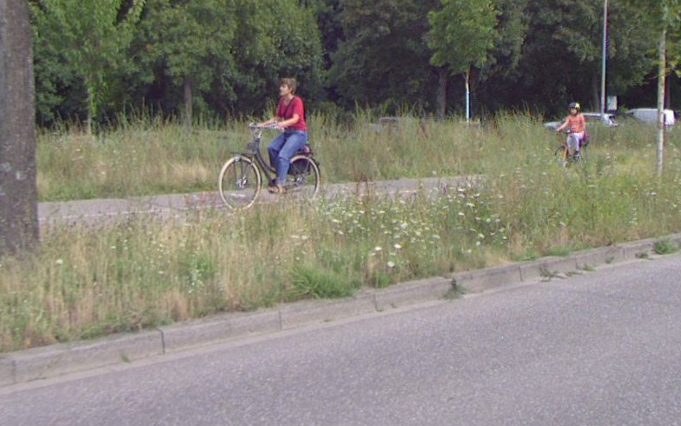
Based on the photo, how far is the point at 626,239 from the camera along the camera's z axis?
998 cm

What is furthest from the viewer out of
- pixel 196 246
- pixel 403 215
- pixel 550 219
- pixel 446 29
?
pixel 446 29

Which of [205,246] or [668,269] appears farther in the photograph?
[668,269]

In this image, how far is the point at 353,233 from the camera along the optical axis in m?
8.50

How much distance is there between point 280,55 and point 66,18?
2169cm

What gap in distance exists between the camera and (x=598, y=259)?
9325mm

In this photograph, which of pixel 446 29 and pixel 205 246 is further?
pixel 446 29

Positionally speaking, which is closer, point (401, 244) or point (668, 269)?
point (401, 244)

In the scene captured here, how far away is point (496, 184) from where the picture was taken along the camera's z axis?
9678 mm

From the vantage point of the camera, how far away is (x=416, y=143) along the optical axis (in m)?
17.8

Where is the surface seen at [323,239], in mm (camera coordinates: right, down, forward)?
(-163, 219, 7798)

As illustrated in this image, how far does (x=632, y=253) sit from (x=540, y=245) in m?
1.25

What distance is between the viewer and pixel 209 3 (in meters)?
28.3

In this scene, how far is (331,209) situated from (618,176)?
635cm

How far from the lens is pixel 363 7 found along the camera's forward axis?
127 feet

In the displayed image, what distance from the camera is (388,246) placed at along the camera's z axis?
26.3ft

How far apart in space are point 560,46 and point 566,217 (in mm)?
44836

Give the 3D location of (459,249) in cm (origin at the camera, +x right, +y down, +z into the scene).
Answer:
(110, 32, 832)

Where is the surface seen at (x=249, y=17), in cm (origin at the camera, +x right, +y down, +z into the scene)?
(-321, -662, 2988)

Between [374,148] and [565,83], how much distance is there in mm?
41168

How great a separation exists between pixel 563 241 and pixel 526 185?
685 millimetres

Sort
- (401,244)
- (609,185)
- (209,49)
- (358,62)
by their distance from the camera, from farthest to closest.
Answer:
(358,62)
(209,49)
(609,185)
(401,244)

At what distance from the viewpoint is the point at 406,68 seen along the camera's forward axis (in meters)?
48.5
